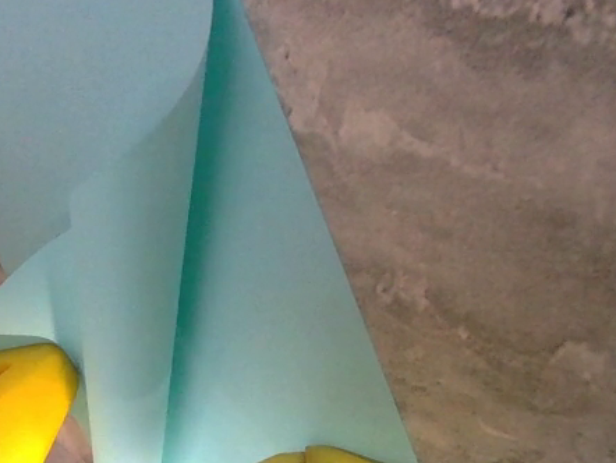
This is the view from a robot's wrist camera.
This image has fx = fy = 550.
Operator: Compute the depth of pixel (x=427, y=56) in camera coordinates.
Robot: 6 cm
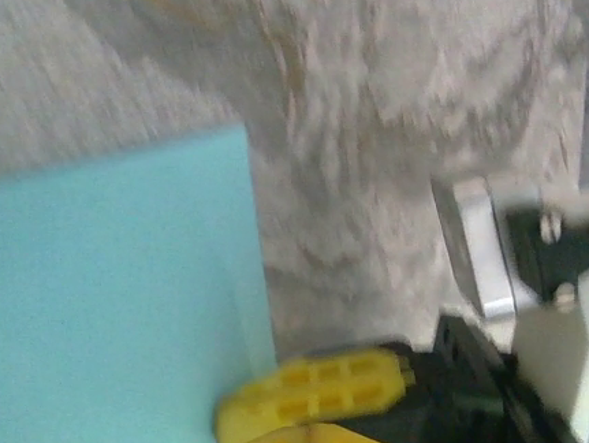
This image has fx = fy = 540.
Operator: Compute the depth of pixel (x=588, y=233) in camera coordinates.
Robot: 13 cm
